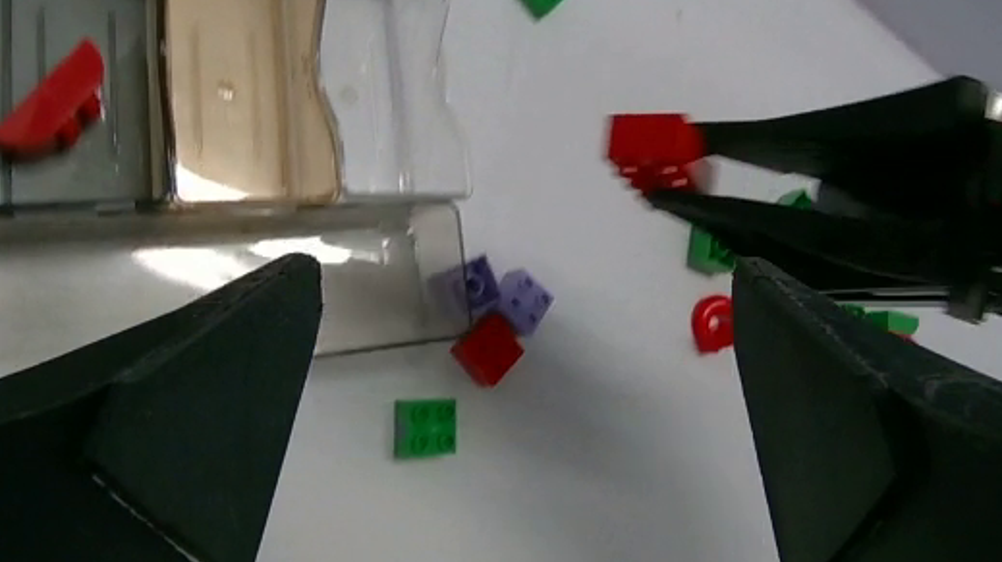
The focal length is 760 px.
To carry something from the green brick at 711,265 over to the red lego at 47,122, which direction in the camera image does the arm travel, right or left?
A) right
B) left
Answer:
B)
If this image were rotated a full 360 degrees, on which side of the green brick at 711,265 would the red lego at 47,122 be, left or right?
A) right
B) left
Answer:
B)
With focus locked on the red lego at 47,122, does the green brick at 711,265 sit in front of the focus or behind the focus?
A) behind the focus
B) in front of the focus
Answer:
A)
